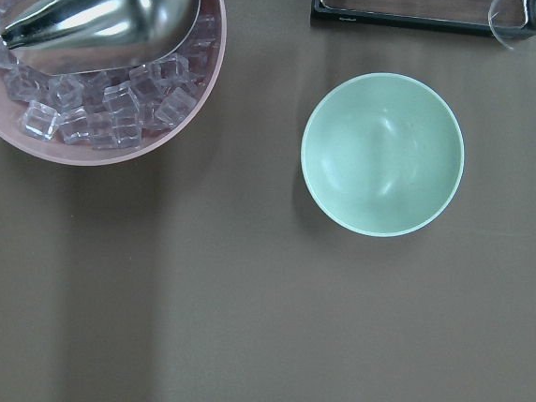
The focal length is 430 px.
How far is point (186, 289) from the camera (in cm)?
40.6
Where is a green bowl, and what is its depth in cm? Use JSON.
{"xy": [382, 146], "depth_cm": 40.6}
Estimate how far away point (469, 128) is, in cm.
41.8
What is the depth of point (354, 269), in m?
0.412
